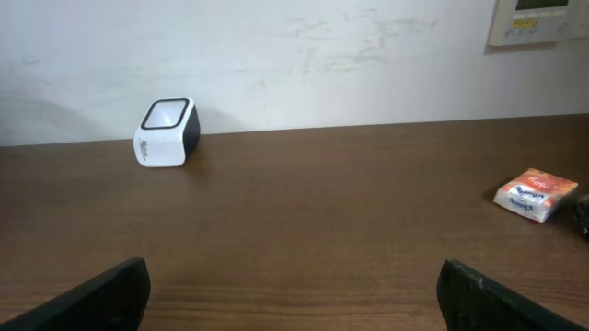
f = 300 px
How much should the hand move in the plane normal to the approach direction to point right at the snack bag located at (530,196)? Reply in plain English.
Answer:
It's 27.3 cm right and 10.4 cm down.
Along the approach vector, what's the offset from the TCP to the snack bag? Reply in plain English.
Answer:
About 22.5 cm, forward only.
